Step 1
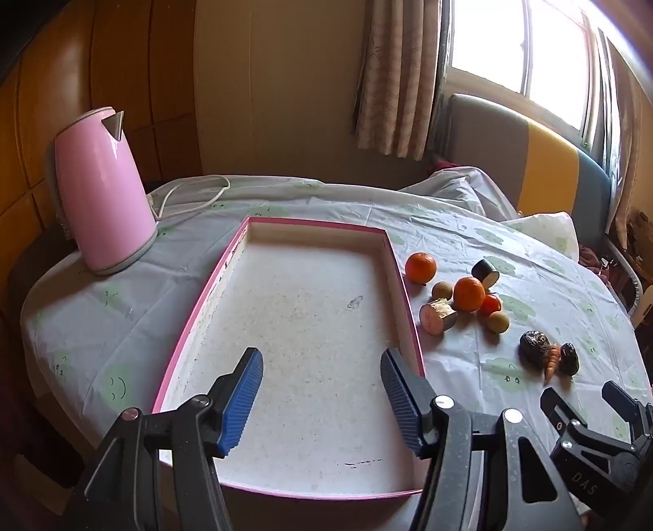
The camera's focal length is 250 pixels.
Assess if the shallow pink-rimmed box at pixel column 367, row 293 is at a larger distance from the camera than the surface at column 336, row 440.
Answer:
Yes
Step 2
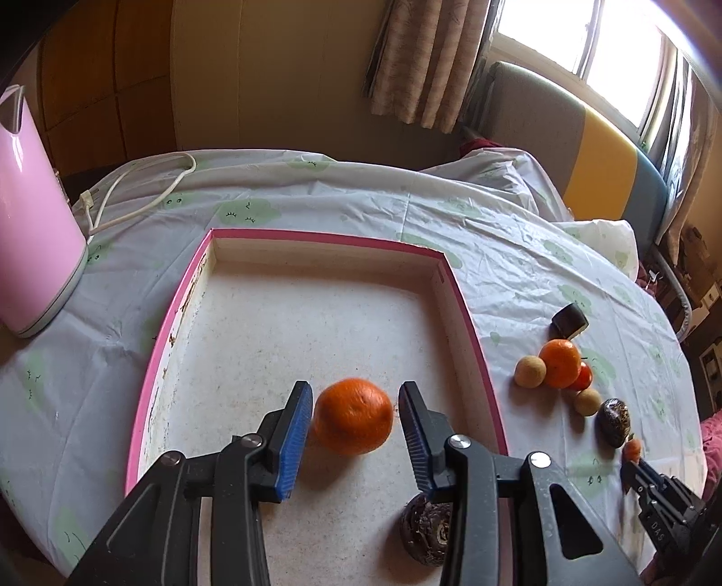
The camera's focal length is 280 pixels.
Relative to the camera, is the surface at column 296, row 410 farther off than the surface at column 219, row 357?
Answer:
No
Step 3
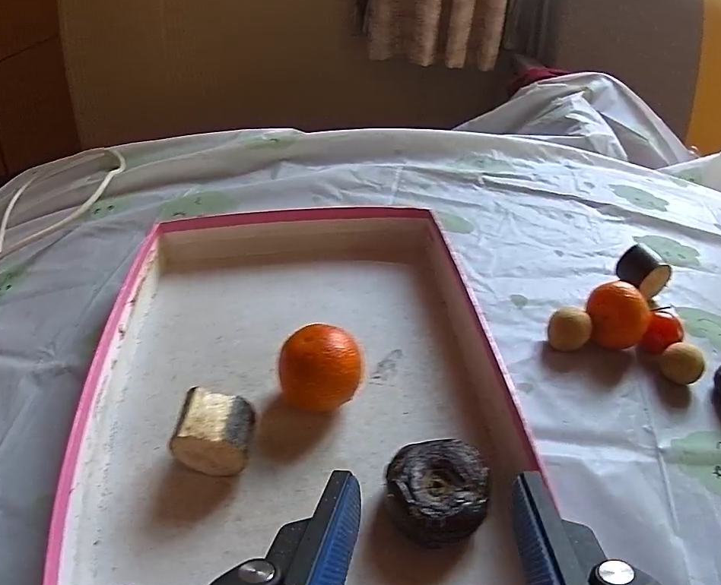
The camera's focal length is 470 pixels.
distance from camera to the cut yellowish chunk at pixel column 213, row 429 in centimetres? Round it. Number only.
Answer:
17
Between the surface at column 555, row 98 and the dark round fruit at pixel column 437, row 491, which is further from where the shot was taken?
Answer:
surface at column 555, row 98
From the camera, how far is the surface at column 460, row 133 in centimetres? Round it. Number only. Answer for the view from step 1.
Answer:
79
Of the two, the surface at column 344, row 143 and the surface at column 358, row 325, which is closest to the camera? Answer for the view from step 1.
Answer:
surface at column 358, row 325
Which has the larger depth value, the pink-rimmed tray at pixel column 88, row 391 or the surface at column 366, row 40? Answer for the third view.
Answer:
surface at column 366, row 40
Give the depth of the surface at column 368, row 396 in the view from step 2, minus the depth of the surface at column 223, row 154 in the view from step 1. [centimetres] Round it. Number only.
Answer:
-128
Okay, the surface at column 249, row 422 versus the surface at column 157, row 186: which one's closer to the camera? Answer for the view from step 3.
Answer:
surface at column 249, row 422
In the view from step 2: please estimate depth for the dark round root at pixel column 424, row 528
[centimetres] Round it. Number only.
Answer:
10
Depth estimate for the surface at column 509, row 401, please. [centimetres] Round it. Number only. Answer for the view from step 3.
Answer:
19
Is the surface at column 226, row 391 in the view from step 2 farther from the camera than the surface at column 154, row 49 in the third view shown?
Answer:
No
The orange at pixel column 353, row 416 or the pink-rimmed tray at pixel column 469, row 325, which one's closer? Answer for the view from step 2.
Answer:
orange
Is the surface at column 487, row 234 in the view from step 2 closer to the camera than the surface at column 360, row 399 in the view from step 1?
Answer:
No
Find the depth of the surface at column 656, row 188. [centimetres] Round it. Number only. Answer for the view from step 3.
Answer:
43
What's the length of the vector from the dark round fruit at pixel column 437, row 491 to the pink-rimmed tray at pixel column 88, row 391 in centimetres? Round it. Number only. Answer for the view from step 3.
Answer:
16
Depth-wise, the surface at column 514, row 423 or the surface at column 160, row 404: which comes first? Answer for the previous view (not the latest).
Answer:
surface at column 160, row 404
